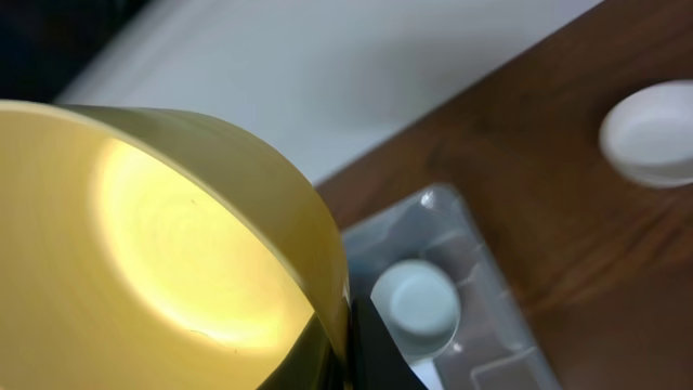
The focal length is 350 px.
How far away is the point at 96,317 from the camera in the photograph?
0.13 m

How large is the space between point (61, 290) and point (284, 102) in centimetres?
36.9

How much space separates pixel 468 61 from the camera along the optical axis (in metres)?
0.49

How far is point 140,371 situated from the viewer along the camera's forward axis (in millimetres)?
128

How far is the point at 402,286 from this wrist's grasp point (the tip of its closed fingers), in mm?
438

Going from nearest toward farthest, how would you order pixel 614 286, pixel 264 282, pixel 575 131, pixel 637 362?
pixel 264 282 < pixel 637 362 < pixel 614 286 < pixel 575 131

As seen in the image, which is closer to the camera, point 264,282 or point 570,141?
point 264,282

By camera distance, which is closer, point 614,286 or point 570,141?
point 614,286

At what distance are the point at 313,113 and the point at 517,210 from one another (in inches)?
12.12

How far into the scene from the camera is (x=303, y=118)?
0.49m

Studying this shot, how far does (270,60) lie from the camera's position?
1.321ft

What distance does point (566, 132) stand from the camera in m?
0.47

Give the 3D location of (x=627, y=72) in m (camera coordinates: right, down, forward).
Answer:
(0.372, -0.159, 0.455)

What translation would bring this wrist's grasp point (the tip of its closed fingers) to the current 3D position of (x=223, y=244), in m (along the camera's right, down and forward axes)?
(-0.044, -0.016, 0.033)

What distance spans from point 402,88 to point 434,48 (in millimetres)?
68

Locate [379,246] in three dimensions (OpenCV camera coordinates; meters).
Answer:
(0.058, 0.085, 0.564)

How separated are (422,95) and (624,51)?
268 millimetres

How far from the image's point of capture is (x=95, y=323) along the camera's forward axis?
0.418ft

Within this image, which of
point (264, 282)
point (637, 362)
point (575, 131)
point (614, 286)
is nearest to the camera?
point (264, 282)

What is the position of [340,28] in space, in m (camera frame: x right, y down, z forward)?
(-0.003, -0.185, 0.393)

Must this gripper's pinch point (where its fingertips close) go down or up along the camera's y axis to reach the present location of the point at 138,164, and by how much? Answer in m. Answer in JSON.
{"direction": "up", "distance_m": 0.045}

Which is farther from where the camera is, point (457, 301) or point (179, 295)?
point (457, 301)

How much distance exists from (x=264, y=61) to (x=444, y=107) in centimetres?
31.9

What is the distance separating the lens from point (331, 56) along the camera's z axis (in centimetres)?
42.0

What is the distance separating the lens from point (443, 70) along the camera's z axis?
1.603 feet

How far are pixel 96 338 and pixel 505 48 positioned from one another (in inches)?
21.69

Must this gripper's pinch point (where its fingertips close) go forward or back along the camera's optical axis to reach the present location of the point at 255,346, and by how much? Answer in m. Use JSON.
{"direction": "forward", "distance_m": 0.041}
